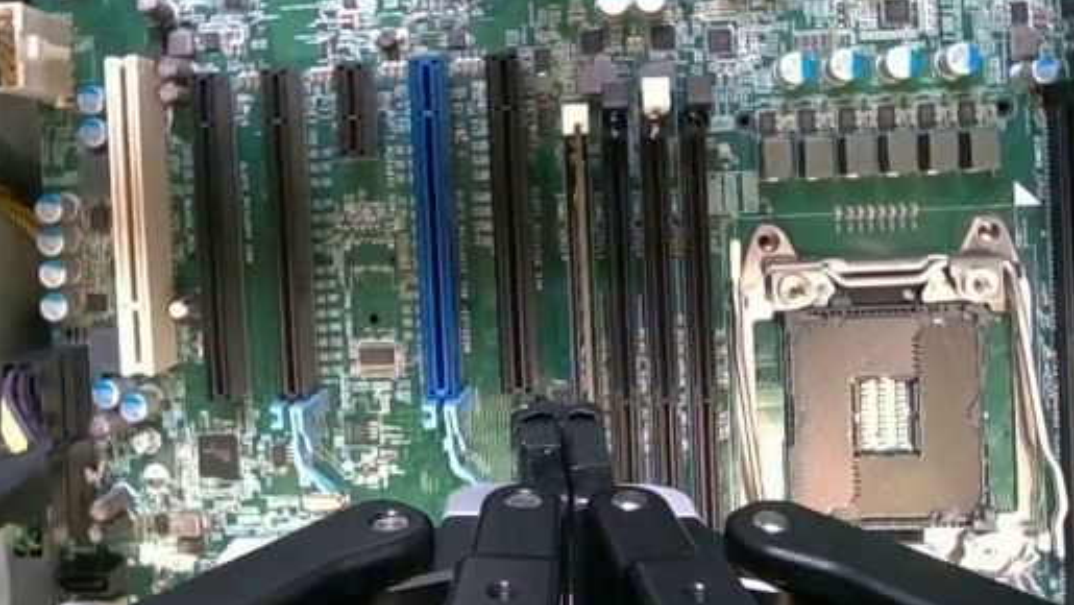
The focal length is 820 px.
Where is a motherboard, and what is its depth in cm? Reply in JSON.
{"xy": [399, 178], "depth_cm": 22.6}
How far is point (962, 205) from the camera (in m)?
0.212
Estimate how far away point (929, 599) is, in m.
0.084
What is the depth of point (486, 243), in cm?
22.3
